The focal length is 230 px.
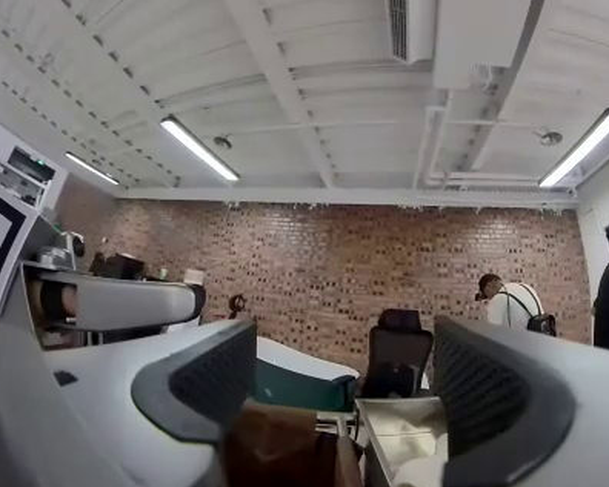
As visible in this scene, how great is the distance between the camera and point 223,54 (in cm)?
154.9

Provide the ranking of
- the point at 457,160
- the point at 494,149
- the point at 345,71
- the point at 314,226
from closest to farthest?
the point at 345,71 → the point at 494,149 → the point at 457,160 → the point at 314,226

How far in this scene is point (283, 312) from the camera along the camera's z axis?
10.162ft

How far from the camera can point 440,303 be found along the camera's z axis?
95.79 inches

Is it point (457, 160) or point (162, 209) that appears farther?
point (162, 209)

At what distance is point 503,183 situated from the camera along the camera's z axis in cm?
208.9

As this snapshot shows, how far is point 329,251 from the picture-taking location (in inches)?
119.46

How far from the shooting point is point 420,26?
778mm

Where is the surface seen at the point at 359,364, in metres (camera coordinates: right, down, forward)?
(0.606, 1.480, 2.669)

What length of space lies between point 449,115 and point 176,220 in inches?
176.23

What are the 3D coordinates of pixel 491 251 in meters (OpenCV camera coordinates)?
(2.240, 0.185, 2.294)

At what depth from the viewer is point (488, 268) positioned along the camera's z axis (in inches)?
89.54

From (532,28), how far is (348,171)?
8.412ft

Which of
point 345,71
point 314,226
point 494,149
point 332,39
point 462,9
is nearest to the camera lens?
point 462,9

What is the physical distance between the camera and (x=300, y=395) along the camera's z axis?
219.1cm

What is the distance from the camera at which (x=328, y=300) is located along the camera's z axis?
292.9 cm

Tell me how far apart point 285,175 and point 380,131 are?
5.453 feet

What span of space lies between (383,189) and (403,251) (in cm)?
86.4

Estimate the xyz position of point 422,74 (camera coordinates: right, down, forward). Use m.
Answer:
(0.903, -1.327, 1.365)

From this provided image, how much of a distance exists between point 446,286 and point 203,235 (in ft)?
11.82

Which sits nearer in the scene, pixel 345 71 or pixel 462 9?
pixel 462 9

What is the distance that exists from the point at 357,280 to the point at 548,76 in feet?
9.49
